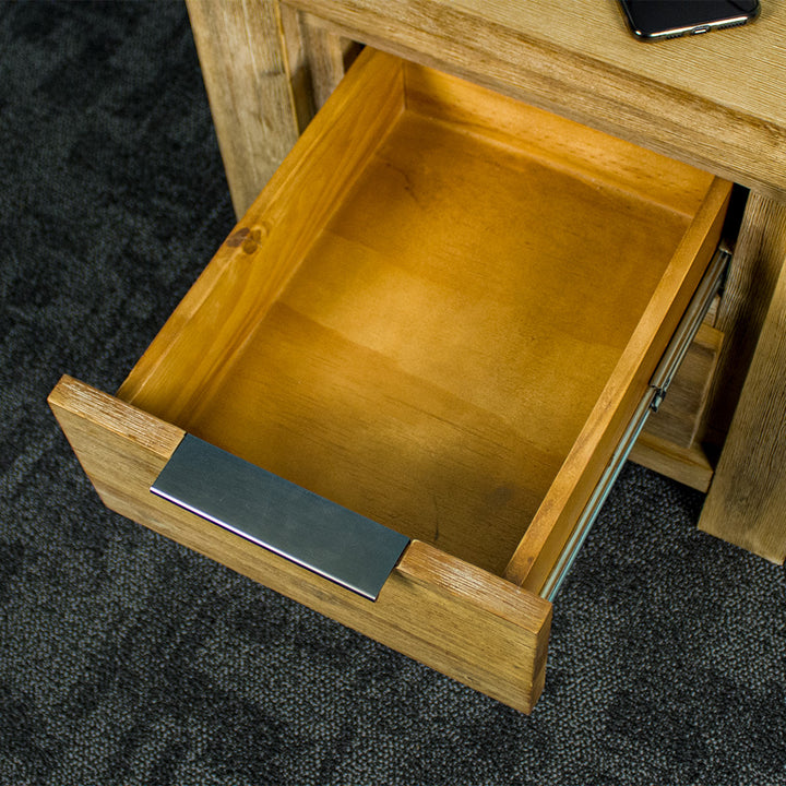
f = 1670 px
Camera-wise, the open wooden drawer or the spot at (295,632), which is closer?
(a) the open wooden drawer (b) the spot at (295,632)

a

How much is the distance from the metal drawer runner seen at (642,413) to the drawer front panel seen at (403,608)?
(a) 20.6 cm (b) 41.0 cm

a

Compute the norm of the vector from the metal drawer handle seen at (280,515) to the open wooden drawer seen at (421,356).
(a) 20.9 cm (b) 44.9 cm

a

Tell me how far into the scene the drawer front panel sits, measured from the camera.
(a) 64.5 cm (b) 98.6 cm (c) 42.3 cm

b

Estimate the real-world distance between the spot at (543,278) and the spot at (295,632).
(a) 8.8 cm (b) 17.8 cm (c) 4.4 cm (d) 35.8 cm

d

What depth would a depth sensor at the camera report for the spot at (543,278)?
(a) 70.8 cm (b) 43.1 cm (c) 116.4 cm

c

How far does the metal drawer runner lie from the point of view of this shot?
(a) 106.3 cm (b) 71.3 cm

a

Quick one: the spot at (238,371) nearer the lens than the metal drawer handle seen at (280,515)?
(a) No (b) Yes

a

